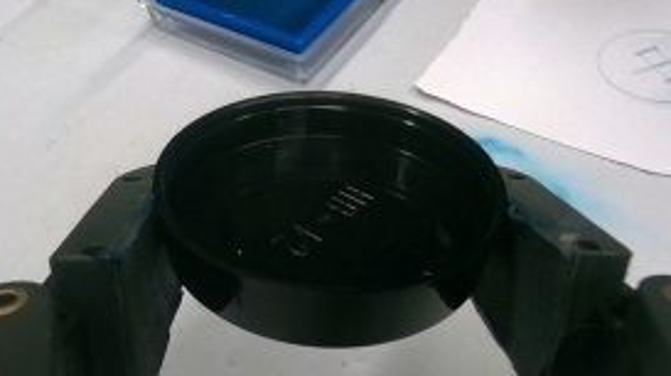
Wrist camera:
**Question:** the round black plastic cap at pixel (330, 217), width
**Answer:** 5.3 cm

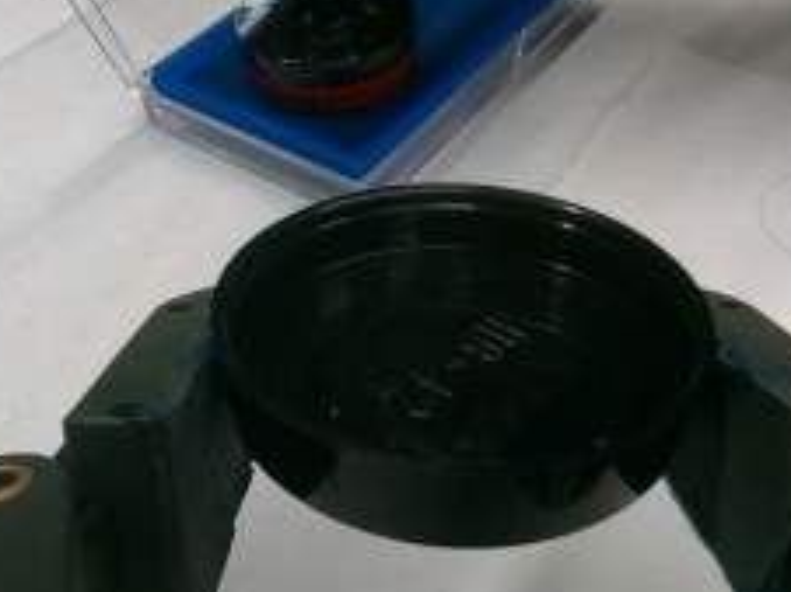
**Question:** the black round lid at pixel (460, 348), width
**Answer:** 5.8 cm

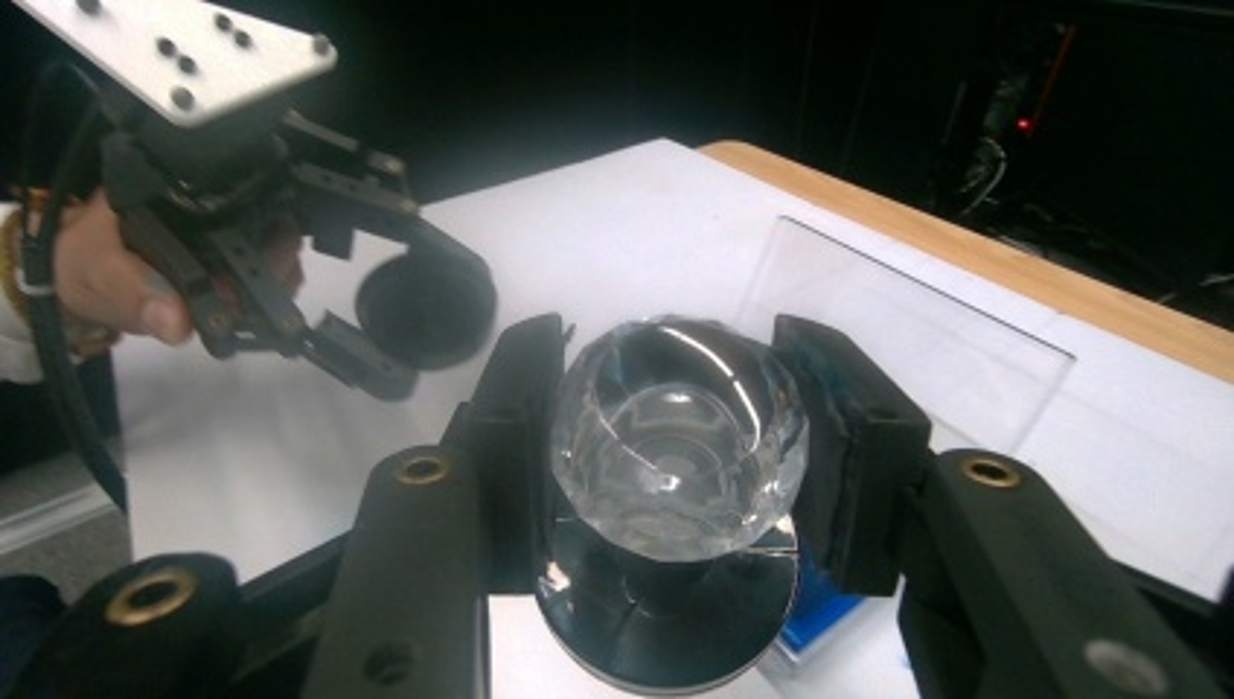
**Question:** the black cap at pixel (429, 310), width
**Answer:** 5.1 cm

